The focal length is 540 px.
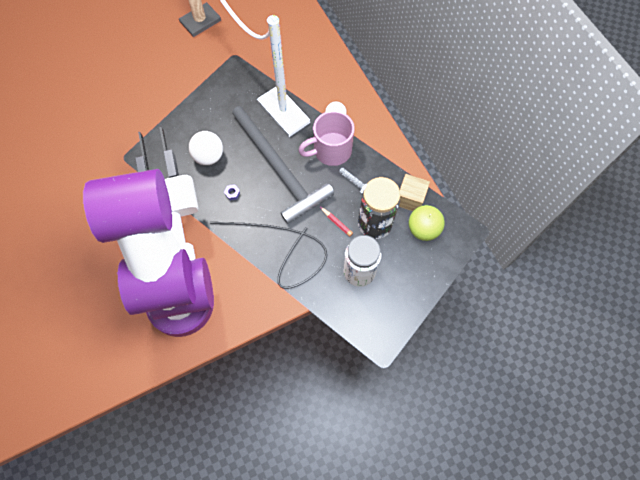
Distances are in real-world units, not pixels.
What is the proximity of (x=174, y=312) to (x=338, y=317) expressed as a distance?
292 millimetres

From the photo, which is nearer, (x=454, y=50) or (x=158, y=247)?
(x=158, y=247)

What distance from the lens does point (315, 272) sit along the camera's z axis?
1.020 m

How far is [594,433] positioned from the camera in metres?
1.515

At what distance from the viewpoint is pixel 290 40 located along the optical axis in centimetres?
122.4

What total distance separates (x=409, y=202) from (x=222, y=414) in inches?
34.59

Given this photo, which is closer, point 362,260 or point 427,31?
point 362,260

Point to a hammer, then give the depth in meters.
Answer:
[283, 172], 1.074 meters

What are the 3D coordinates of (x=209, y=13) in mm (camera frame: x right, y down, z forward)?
(-252, -517, 1234)

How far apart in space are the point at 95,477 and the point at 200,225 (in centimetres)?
88.3

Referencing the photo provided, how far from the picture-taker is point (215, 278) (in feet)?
3.352

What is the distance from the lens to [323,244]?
41.04 inches

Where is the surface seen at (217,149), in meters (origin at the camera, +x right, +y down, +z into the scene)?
(-0.202, -0.179, 1.066)

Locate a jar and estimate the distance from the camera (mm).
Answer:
[378, 207], 922 mm

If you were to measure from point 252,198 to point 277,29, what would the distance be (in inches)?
12.84

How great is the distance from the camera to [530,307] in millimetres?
1646

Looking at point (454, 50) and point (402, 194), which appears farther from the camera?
point (454, 50)

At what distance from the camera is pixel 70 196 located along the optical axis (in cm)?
108.5

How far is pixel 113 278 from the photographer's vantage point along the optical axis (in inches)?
40.26
